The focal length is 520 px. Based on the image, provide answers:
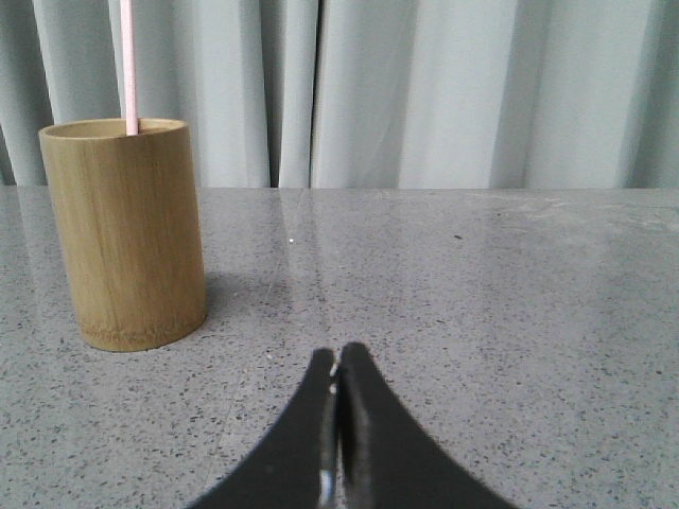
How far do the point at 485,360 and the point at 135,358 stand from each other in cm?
20.5

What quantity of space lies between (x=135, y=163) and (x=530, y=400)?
24.2cm

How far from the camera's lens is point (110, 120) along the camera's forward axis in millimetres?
340

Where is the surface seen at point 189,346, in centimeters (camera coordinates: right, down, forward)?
(-9.0, 6.4, 32.1)

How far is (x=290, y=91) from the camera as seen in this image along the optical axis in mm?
651

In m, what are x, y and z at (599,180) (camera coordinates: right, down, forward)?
(0.343, -0.080, 0.685)

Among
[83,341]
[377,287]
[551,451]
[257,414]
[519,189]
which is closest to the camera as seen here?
[551,451]

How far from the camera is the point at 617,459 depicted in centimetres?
23.4

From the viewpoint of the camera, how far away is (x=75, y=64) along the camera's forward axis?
664mm

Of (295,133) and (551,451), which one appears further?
(295,133)

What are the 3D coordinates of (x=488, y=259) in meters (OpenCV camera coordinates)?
(0.132, 0.015, 0.455)

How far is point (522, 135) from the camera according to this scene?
690 mm

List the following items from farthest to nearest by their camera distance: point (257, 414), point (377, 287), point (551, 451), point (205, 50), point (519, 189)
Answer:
point (519, 189)
point (205, 50)
point (377, 287)
point (257, 414)
point (551, 451)

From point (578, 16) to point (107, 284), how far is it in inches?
24.01

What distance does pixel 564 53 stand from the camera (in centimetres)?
64.8

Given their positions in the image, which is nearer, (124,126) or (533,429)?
(533,429)

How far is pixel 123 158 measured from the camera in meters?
0.276

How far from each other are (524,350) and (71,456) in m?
0.248

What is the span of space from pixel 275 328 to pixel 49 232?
30.8 centimetres

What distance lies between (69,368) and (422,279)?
253 mm

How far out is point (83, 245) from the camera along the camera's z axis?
0.955ft

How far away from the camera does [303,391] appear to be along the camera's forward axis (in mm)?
91

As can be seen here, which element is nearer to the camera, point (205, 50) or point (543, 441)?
point (543, 441)
